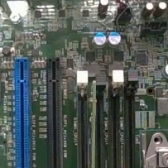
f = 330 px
How far does the camera sit from the ram near (93,166)?
8 inches
So how far is the point at (119,120) from the point at (20,50)?
3 inches
depth from camera for the point at (113,135)
8 inches
Report the point-to-point distance between the point at (113,135) and the point at (130,67).
2 inches
I want to know how far the point at (119,120) is from the camera.
9 inches
